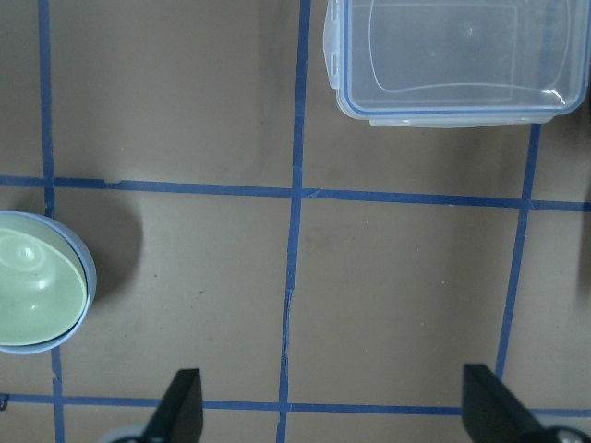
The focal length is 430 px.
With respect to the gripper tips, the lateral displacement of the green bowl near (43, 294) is 26 centimeters left.
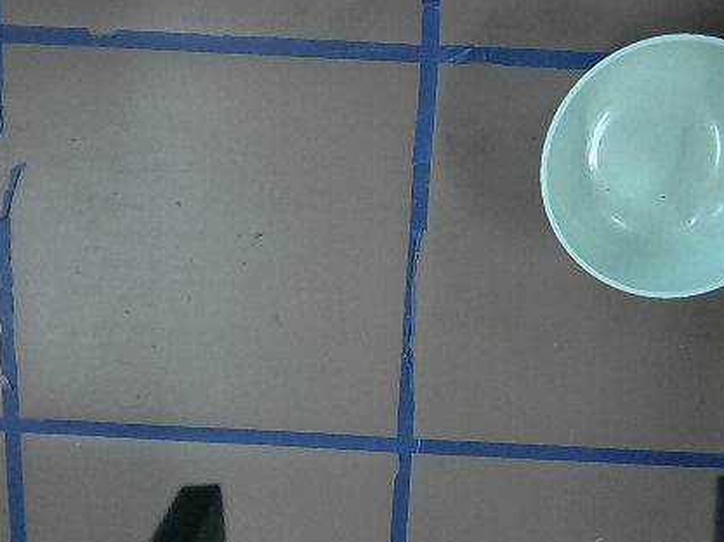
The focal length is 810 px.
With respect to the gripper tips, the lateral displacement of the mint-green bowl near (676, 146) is 14 centimeters right.
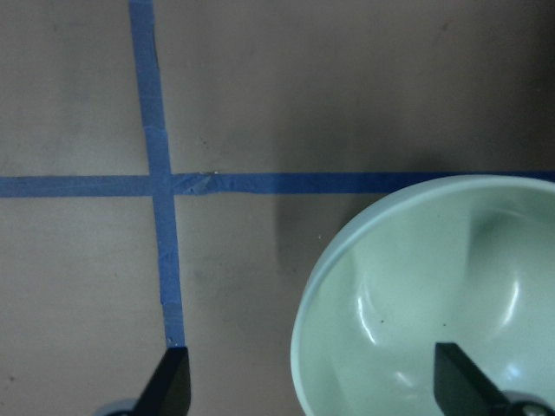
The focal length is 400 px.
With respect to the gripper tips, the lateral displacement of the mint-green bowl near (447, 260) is 7 centimeters right.
